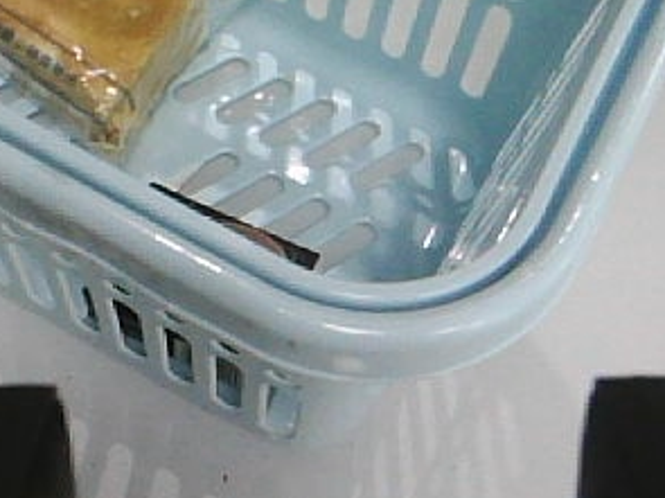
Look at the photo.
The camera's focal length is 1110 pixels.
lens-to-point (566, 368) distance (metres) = 0.449
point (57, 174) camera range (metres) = 0.251
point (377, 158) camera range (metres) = 0.475
